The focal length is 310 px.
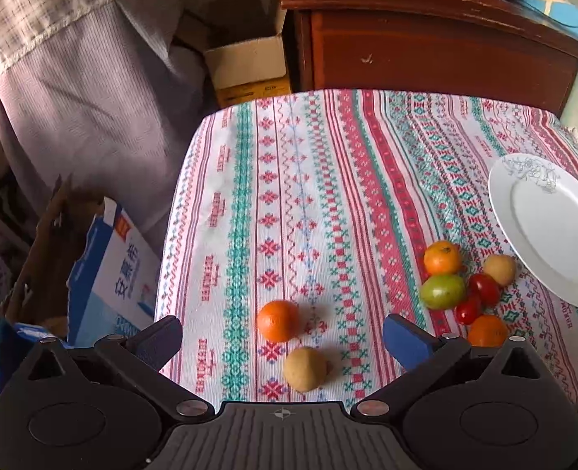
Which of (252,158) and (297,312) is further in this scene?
(252,158)

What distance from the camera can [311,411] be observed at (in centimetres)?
6.0

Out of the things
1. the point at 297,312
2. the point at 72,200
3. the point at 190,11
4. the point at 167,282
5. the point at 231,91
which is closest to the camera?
the point at 297,312

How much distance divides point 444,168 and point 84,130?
0.50m

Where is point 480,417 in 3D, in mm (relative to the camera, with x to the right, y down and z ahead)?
(42, 39, 49)

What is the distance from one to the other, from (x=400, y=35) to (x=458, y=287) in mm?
296

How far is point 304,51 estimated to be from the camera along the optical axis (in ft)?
1.08

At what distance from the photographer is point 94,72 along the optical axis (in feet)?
1.08

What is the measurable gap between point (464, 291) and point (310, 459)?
20.1 cm

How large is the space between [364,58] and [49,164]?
1.627 feet

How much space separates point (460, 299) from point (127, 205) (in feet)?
1.72

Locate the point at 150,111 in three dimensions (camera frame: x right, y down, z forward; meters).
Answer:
(-0.208, -0.188, 0.405)

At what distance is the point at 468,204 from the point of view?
0.27 meters

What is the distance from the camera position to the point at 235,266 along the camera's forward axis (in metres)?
0.26

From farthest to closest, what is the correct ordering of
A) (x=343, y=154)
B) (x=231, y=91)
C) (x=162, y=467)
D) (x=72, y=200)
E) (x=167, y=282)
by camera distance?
(x=231, y=91) > (x=72, y=200) > (x=343, y=154) > (x=167, y=282) > (x=162, y=467)

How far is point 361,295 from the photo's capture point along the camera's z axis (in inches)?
9.13

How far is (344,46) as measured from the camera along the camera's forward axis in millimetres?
317

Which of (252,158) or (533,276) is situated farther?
(252,158)

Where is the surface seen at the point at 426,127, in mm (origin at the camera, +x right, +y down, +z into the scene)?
(172, -135, 344)

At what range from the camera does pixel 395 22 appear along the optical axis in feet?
0.93

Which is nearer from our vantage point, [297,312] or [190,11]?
[297,312]

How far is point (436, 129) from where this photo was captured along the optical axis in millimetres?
342

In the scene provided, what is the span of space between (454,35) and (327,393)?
415mm
